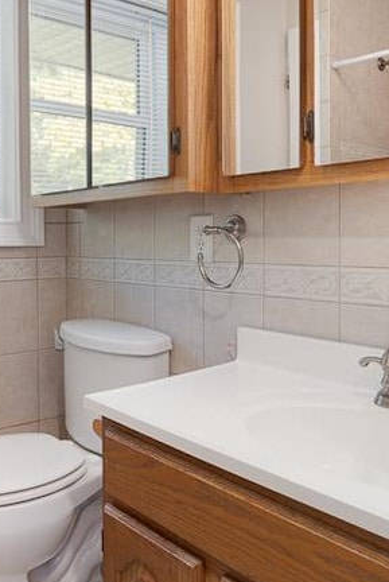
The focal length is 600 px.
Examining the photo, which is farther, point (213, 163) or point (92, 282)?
point (92, 282)

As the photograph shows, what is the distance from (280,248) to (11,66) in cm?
122

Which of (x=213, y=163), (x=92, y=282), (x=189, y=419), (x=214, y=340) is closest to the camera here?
(x=189, y=419)

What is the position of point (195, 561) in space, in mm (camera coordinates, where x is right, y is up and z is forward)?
(-4, -463, 1095)

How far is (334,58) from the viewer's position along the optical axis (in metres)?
1.25

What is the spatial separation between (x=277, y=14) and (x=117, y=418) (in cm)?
94

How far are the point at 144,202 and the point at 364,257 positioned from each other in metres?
0.76

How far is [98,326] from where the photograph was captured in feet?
6.42

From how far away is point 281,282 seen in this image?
1.55 m

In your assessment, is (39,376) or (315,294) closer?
(315,294)

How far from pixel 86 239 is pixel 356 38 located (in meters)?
1.22

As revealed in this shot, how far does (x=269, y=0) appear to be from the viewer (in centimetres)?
134

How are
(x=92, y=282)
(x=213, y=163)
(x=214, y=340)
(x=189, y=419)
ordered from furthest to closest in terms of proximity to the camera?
(x=92, y=282) > (x=214, y=340) > (x=213, y=163) > (x=189, y=419)

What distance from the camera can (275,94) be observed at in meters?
1.34

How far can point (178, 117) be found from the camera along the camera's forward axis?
1.43 metres

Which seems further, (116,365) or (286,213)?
(116,365)

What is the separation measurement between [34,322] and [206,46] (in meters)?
1.21

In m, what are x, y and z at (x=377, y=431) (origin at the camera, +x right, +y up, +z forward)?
(0.33, -0.26, 1.21)

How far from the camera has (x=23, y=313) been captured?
215 centimetres

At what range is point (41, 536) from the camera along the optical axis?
157 centimetres

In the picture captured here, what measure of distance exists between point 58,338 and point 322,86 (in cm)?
135

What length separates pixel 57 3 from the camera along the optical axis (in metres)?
1.82

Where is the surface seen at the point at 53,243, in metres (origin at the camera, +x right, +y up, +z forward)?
(-0.54, 0.18, 2.21)
